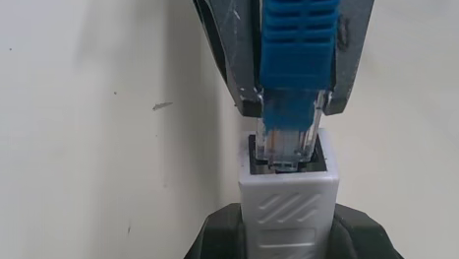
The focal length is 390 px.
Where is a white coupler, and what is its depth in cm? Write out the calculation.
Pixel: (288, 213)
Edge pixels: (240, 209), (335, 203)
Span in the image = √((335 − 240)² + (209 − 203)²) = 95 px
Physical span ≈ 1.9 cm
Depth = focal length × physical span ÷ span in the image = 390 × 1.9 ÷ 95 = 7.8 cm
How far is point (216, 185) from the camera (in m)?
0.116
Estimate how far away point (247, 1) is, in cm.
6.8
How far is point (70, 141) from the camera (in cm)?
12.5
